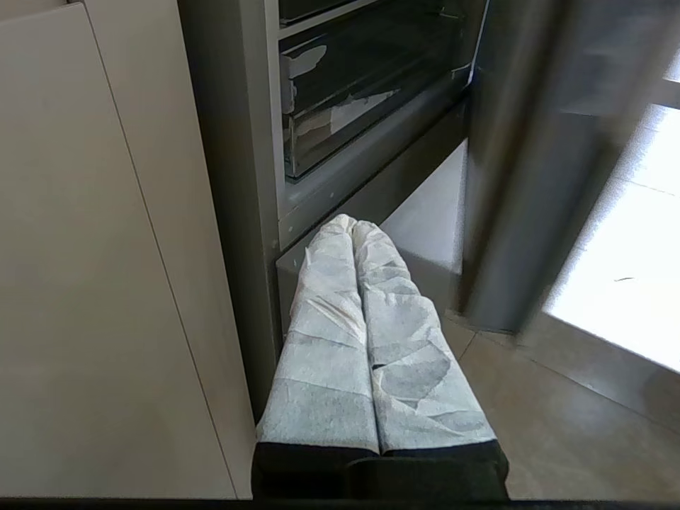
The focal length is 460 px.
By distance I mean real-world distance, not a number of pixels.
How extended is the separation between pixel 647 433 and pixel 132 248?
4.069ft

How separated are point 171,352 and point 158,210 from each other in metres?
0.173

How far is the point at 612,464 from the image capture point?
1.061 m

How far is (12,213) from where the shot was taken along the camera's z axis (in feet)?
0.960

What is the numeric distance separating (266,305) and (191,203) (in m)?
0.190

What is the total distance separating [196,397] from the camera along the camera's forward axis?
1.817 feet

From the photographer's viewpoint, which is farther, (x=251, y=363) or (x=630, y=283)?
(x=630, y=283)

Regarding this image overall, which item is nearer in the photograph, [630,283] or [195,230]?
[195,230]

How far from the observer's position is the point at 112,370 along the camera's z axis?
1.390 ft

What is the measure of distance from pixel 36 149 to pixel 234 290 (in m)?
0.303

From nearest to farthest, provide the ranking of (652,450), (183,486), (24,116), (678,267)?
(24,116), (183,486), (652,450), (678,267)

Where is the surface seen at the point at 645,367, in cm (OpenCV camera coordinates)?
(79.9, 29.7, 124.6)

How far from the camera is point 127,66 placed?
309 millimetres

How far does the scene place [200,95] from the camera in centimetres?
40.4

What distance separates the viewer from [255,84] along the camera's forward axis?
1.263 feet

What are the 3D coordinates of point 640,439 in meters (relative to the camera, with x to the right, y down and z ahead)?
(0.701, 0.432, 1.107)

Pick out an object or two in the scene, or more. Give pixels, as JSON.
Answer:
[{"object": "fridge drawer", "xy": [353, 120]}]

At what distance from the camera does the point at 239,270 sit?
1.751ft
